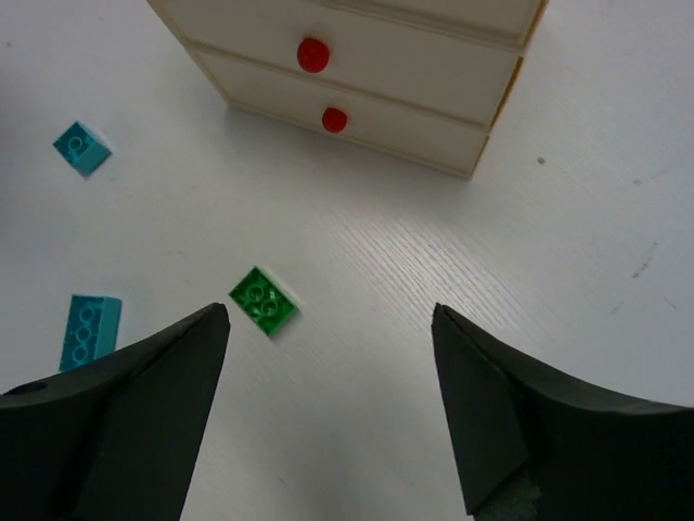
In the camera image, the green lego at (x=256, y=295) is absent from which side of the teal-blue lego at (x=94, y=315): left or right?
left
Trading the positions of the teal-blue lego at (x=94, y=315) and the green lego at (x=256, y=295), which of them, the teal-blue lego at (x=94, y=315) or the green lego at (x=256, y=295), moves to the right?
the teal-blue lego
